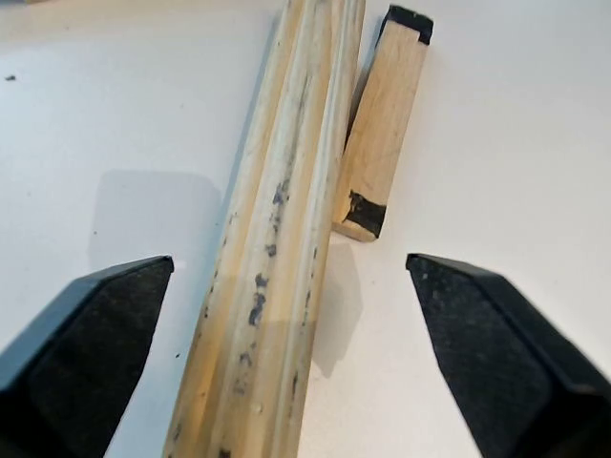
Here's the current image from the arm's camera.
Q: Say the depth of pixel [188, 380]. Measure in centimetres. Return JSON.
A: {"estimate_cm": 9.0}
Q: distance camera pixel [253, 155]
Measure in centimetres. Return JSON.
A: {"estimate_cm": 11.1}
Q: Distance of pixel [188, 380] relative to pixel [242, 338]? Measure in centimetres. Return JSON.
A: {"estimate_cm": 2.1}
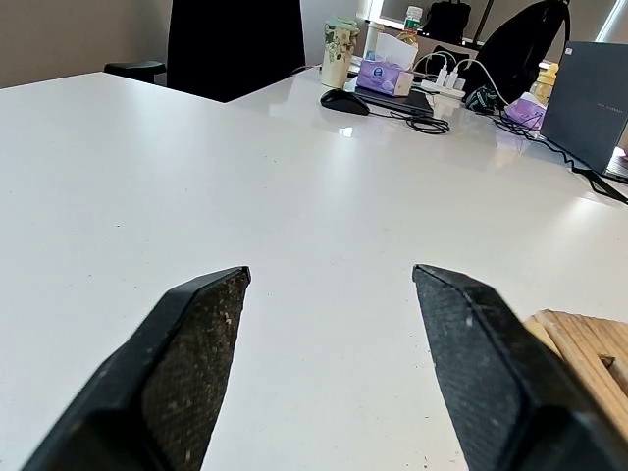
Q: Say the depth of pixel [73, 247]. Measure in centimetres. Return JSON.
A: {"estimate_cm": 18.2}
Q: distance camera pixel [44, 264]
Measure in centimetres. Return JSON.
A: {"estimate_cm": 16.8}
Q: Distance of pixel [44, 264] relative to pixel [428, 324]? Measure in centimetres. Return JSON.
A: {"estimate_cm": 20.6}
